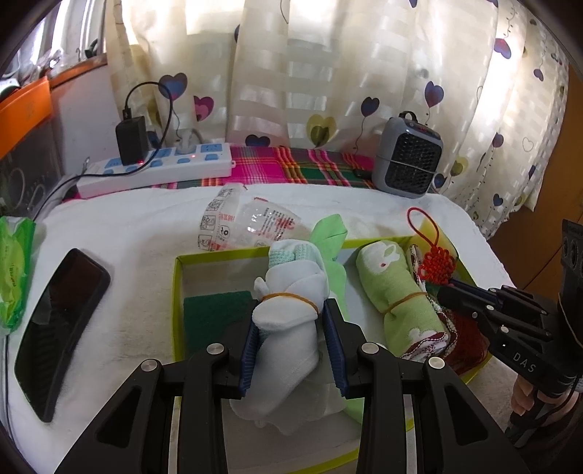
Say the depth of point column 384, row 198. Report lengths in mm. About 331 millimetres
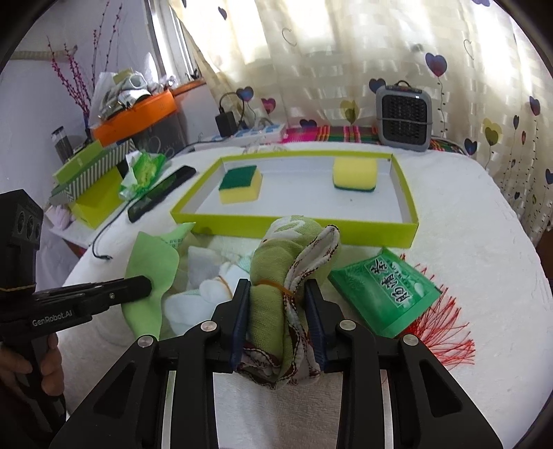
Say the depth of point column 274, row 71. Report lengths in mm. About 439 millimetres
